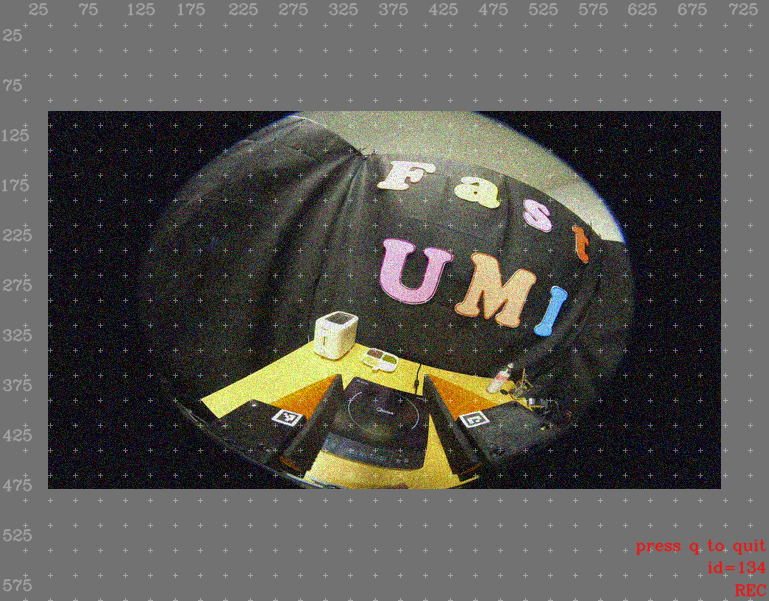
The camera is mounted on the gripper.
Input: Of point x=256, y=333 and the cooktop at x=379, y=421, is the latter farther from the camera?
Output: No.
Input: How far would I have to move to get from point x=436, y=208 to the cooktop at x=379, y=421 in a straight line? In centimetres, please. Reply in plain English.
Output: Looks like 95.6 cm.
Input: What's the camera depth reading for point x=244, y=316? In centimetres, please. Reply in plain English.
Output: About 51.5 cm.
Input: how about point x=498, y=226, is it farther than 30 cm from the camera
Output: Yes.
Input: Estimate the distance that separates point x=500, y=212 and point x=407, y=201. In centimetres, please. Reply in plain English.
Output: ~48.2 cm
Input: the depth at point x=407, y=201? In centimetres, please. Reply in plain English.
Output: The camera is 71.0 cm from point x=407, y=201.
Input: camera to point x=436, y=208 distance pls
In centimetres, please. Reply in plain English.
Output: Point x=436, y=208 sits about 67.1 cm away.
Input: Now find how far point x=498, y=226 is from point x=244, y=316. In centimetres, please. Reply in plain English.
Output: Approximately 121.0 cm.
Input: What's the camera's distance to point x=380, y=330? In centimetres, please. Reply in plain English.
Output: I'd say 79.1 cm.
